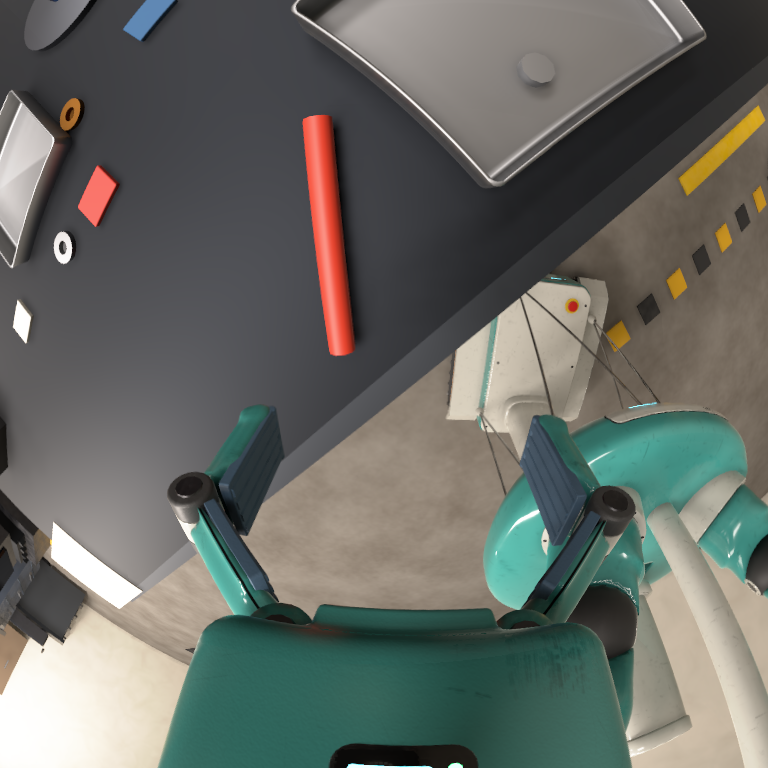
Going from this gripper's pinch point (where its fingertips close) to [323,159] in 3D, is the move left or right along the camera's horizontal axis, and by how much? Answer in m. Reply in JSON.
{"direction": "left", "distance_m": 0.058}

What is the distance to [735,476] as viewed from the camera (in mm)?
371

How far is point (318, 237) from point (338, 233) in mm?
18

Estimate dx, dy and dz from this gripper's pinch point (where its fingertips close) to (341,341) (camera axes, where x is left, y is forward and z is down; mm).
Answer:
(47, 195, -60)

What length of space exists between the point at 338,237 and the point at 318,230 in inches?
0.72

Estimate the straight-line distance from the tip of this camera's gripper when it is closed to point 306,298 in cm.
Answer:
24.2

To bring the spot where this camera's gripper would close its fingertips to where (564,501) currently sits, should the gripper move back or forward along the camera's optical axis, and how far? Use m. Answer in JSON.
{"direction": "back", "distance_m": 0.039}

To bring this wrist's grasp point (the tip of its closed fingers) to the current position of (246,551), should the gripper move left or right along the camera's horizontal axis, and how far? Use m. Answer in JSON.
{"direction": "left", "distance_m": 0.040}

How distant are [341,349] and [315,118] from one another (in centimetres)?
21.1

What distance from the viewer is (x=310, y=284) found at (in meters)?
0.330

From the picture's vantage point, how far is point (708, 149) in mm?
770

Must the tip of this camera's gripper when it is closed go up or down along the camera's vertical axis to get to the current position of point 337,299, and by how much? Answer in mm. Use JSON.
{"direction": "up", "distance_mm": 95}

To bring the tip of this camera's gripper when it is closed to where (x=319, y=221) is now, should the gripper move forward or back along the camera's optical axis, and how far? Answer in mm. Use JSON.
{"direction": "forward", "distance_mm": 143}

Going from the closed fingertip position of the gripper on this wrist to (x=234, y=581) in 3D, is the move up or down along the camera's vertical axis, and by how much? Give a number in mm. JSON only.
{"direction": "down", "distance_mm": 26}

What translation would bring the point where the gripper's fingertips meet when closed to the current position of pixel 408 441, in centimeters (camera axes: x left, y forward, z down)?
(-9.4, 133.4, 21.9)

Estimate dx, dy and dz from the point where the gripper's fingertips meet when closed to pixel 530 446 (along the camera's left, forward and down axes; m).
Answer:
(-0.048, -0.009, 0.003)

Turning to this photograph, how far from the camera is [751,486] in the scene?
5.317 feet

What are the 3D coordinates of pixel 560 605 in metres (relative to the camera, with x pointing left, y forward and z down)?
(-0.041, 0.065, 0.051)

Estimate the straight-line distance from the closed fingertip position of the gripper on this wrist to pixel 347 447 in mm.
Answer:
1397

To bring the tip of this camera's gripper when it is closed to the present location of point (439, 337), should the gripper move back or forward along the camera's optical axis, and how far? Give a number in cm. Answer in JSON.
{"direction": "forward", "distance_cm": 21.5}
